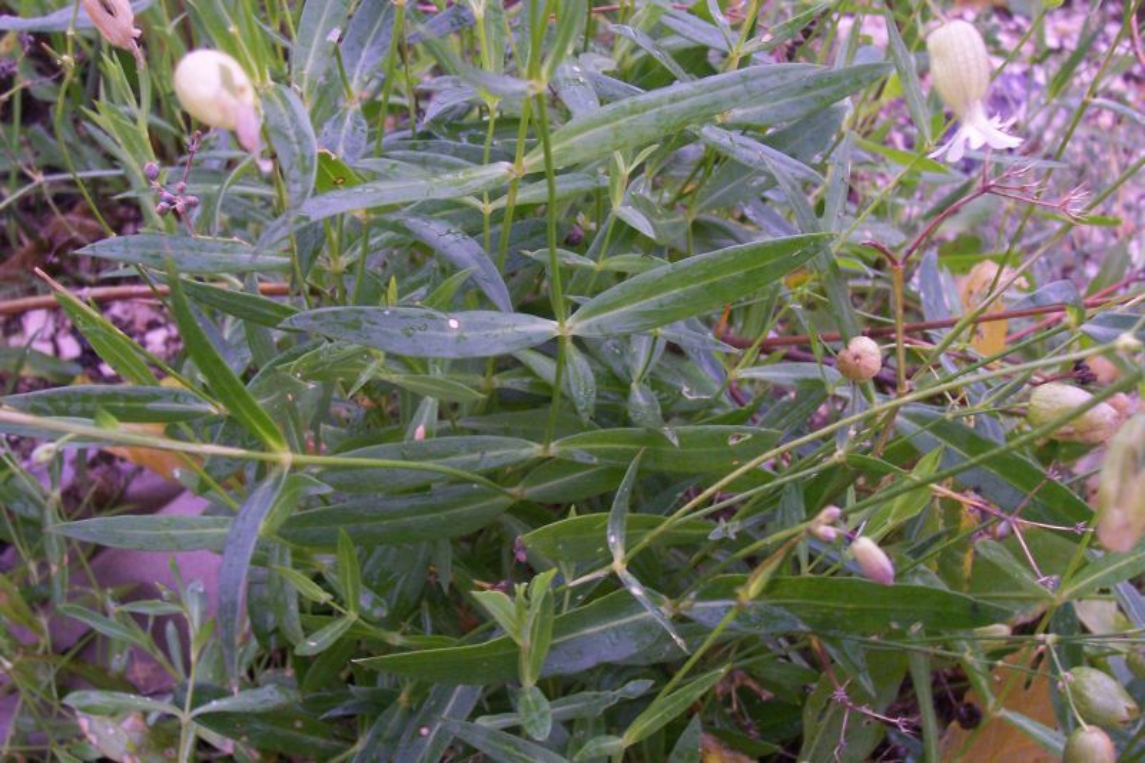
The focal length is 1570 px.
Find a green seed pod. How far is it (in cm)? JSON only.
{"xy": [1066, 402], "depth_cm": 26.7}
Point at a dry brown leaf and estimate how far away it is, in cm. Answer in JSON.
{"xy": [975, 297], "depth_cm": 38.9}
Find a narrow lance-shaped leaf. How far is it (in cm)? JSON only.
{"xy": [427, 331], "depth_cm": 27.4}
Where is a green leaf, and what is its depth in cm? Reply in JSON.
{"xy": [700, 108], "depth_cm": 27.1}
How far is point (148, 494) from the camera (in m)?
0.445
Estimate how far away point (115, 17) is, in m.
0.281
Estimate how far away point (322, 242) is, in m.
0.304
